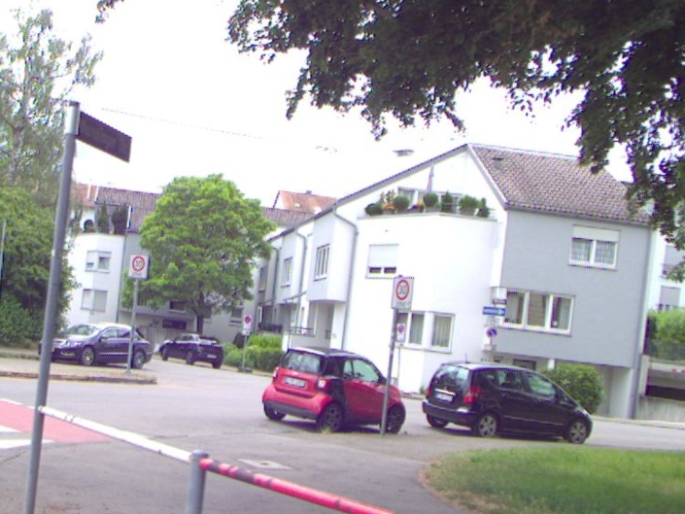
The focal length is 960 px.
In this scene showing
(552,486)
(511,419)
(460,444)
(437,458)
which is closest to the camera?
(552,486)

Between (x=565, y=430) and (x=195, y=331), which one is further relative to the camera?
(x=195, y=331)

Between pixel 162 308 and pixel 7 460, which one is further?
pixel 162 308

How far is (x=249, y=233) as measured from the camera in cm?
6423

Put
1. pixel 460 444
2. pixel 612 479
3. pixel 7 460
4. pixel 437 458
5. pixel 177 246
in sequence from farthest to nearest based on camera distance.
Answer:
pixel 177 246, pixel 460 444, pixel 437 458, pixel 612 479, pixel 7 460

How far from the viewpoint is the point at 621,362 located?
40.8m

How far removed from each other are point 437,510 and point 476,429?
38.8 feet

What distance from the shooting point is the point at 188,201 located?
5900cm

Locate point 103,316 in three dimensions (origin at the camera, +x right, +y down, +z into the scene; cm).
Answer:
(-1695, 398, 6636)

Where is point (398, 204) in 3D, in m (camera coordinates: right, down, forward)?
(2.19, -2.08, 42.24)

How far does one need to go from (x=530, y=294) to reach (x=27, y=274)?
1974 cm

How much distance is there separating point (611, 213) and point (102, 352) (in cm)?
2162

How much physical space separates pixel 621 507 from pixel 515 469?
3.32 m

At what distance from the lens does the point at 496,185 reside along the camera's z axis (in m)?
41.7

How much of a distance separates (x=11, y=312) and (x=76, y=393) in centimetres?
1611

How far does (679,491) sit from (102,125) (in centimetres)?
923

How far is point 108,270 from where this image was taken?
219ft

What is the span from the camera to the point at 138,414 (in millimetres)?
16699

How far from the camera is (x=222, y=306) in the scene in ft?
192

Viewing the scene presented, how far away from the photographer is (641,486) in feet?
42.0

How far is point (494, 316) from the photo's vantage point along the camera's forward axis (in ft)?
118

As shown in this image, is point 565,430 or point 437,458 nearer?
point 437,458

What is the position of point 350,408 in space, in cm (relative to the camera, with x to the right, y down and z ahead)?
(10, 284, 1881)
